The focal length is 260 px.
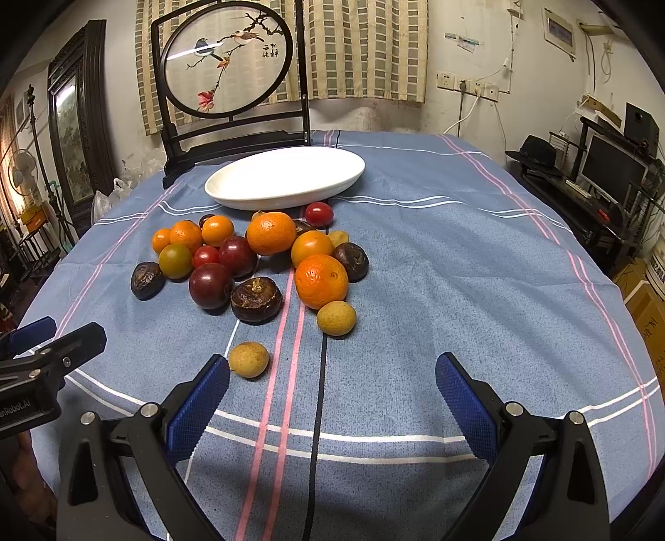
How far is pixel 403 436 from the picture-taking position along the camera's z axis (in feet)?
0.407

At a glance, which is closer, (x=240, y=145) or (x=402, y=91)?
(x=240, y=145)

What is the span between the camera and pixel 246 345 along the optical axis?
0.157 m

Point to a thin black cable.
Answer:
[320, 400]

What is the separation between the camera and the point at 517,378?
0.451 ft

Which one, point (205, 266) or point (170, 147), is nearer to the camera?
point (205, 266)

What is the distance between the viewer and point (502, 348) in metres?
0.153

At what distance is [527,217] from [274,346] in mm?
374

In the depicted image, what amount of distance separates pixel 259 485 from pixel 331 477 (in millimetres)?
42

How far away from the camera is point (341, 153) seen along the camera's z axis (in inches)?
16.61

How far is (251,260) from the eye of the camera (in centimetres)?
23.0

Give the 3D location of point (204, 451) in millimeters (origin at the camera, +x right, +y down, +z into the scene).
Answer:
(-80, 104, 119)

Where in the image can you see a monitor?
(611, 171)

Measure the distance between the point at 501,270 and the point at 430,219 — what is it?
11.4cm

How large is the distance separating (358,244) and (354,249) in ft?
0.139

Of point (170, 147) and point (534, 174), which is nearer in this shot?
point (170, 147)

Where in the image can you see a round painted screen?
(227,67)

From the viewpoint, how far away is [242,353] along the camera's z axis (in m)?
0.152

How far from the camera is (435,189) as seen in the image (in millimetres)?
367

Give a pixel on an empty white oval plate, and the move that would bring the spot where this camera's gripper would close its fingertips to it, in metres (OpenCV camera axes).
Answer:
(287, 177), offset (-0.081, -0.218, 0.281)

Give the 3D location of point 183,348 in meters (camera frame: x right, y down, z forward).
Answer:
(-0.121, 0.053, 0.177)
